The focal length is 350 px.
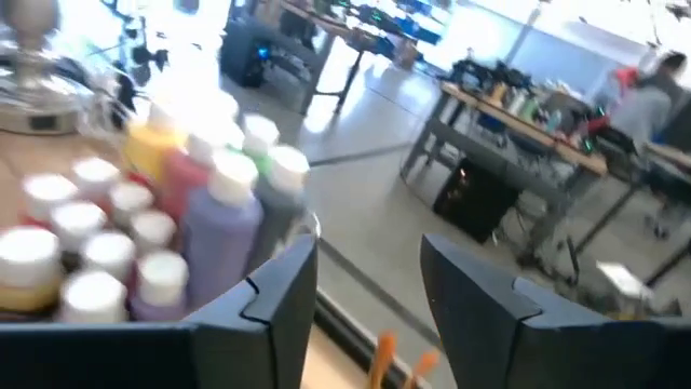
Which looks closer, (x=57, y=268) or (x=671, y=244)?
(x=57, y=268)

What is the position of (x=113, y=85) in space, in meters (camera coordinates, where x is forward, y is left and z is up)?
(0.498, 0.329, 0.150)

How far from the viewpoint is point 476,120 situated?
3.063 m

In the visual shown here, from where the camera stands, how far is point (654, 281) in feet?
8.615

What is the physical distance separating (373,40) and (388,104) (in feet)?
4.728

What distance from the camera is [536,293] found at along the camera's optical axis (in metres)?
0.067

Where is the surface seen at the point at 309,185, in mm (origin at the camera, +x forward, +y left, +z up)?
(2343, 232, 38)

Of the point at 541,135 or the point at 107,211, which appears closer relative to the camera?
the point at 107,211

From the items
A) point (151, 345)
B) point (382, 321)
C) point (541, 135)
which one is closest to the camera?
point (151, 345)

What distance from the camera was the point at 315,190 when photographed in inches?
91.40

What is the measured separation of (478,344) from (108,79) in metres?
0.587

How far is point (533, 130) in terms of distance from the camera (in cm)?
241.0

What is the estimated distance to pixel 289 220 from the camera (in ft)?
0.881

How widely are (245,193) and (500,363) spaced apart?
0.623ft

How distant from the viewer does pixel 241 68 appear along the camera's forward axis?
326.7 centimetres

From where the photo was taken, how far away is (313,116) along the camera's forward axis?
341.1cm

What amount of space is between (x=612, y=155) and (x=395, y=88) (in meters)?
3.106

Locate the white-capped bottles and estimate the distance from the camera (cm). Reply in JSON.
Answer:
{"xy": [221, 205], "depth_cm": 22.6}
